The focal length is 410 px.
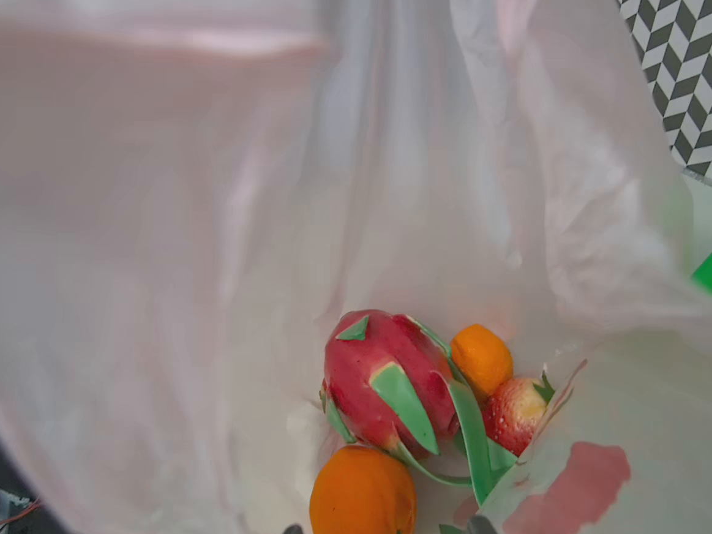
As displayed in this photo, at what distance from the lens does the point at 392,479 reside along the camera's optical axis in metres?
0.227

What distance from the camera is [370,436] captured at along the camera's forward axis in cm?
23.9

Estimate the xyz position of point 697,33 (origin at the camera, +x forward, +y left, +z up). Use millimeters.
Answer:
(464, -370, 235)

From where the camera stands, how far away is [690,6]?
18.21 inches

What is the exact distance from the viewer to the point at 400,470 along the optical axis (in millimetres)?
234

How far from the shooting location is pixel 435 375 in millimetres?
238

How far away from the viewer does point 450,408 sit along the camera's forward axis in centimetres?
24.0

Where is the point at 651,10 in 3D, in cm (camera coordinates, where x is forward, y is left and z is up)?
(50.1, -34.2, 27.7)

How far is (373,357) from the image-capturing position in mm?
237

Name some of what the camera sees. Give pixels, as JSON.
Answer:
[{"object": "plastic bag", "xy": [441, 153]}]

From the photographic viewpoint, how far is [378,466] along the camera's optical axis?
0.227 m
